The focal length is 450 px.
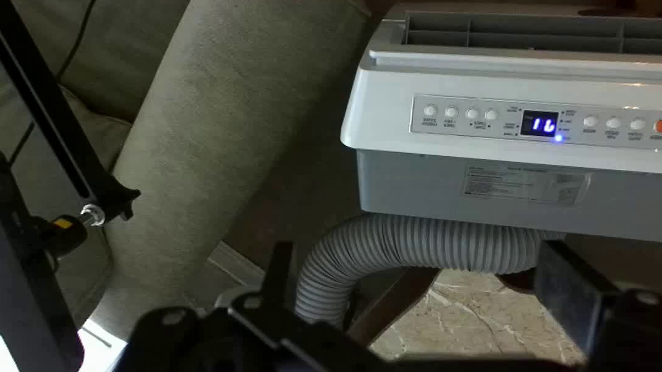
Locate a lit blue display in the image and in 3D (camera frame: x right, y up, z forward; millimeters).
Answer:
(539, 124), at (255, 76, 552)

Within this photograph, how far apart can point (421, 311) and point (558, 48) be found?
66.8 cm

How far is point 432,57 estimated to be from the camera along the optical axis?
566mm

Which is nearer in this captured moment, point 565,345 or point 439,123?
point 439,123

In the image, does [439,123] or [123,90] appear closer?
[439,123]

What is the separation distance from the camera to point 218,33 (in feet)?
2.359

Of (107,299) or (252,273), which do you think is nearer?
(107,299)

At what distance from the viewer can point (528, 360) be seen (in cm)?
9.5

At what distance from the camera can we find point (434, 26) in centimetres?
61.0

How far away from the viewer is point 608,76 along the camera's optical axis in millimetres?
542

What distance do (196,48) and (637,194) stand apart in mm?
685

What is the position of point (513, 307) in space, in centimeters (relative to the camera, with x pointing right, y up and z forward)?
(40.3, -27.0, 98.5)

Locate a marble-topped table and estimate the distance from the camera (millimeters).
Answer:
[478, 311], 1009 millimeters

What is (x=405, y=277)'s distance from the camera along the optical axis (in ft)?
3.393

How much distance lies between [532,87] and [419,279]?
589 millimetres

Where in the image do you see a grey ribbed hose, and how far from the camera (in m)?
[429,244], 0.889 m

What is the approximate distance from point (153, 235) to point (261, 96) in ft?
1.236

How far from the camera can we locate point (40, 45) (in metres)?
1.056

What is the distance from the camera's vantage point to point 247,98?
2.464 ft

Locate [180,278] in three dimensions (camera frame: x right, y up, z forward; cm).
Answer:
(-32.9, -20.4, 98.3)
